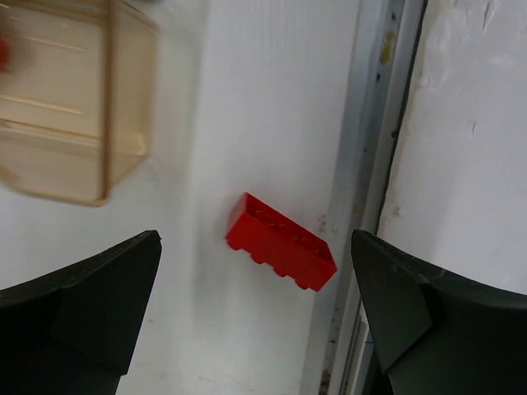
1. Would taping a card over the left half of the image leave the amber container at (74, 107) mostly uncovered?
no
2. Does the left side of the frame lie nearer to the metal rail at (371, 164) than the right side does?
no
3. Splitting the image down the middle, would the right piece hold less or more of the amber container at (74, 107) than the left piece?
less
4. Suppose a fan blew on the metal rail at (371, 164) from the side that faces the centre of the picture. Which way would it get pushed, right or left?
right
